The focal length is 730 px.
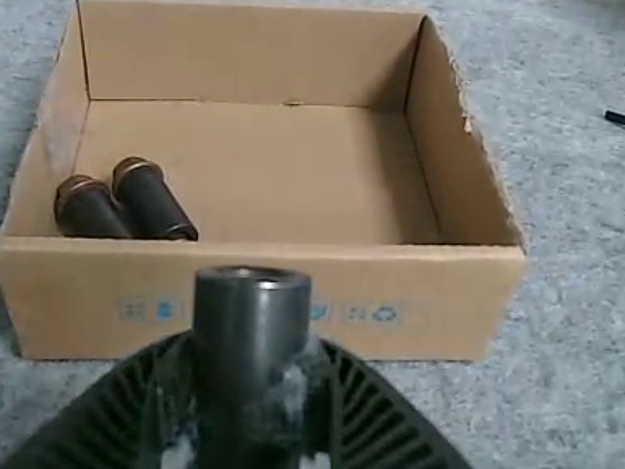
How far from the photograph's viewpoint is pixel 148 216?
257mm

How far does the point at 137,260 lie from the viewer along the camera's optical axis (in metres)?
0.200

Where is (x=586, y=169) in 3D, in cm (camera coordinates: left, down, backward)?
(-12.3, -2.9, -33.3)

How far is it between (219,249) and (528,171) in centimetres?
17.6

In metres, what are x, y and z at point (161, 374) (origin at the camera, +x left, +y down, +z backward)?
(0.023, 0.021, -0.112)

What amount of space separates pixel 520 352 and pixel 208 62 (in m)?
0.179

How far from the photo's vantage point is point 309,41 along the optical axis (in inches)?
12.57

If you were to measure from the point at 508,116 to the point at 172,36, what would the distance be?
0.539 feet

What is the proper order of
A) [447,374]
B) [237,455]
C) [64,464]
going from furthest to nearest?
[447,374]
[237,455]
[64,464]

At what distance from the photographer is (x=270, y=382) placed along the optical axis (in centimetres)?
11.6

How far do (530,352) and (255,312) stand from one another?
0.536ft

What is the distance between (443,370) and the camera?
24.4 cm

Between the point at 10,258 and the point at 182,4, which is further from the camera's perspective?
the point at 182,4

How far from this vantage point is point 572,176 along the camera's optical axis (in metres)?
0.328

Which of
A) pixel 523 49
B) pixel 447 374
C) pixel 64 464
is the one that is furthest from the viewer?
pixel 523 49

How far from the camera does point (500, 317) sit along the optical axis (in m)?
0.231

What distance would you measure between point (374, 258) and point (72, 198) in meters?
0.116

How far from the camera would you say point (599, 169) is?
334mm

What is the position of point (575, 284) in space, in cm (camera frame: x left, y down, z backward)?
(-9.9, 1.9, -28.0)

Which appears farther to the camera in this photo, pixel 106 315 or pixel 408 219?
pixel 408 219

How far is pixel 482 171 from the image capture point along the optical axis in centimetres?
25.0

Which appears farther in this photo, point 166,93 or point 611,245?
point 166,93

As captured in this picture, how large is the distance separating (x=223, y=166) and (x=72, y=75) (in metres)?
0.070
